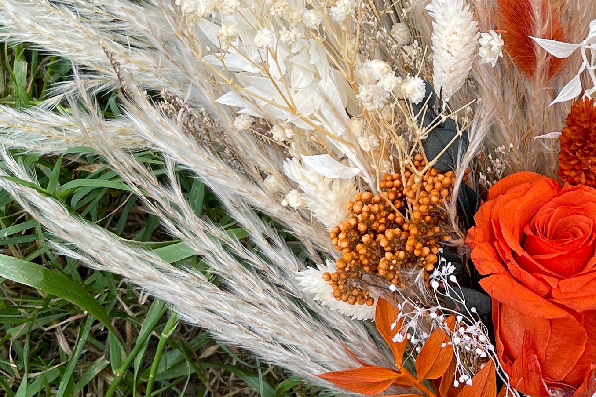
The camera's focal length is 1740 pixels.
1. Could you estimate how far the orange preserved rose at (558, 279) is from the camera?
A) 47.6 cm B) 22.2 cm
A
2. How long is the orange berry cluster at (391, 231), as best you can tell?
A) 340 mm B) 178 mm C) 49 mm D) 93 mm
C
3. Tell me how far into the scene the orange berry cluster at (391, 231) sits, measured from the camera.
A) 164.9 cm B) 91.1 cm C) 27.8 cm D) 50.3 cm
D
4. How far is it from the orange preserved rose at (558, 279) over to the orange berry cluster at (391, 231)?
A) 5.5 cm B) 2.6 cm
A
